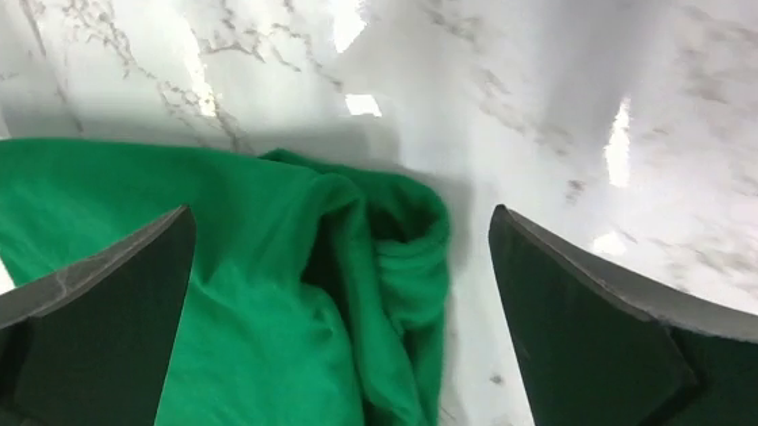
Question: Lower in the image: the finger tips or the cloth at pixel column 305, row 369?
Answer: the cloth at pixel column 305, row 369

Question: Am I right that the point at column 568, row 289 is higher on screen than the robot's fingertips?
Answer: no

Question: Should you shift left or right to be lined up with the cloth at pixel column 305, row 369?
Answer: left

